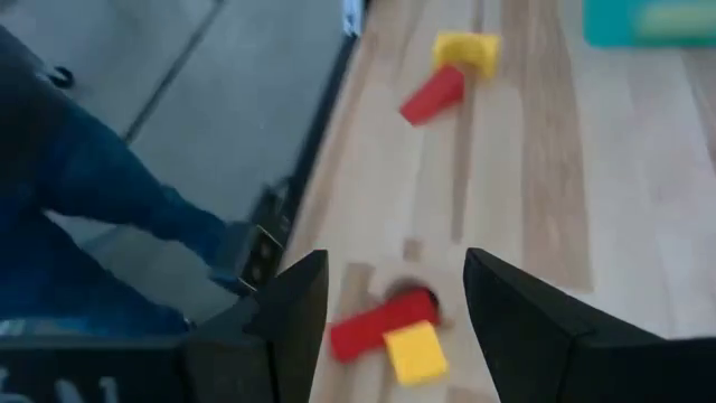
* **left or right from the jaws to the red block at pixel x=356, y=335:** left
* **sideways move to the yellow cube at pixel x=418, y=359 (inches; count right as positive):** 0.9
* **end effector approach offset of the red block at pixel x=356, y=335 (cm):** 10.5
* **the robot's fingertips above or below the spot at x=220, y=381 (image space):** above
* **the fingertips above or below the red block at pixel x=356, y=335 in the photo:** above
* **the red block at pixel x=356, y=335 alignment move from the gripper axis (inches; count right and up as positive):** -0.6, -4.5
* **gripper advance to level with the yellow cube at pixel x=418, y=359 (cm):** 7.6
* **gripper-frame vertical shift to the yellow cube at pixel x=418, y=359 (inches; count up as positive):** -4.3
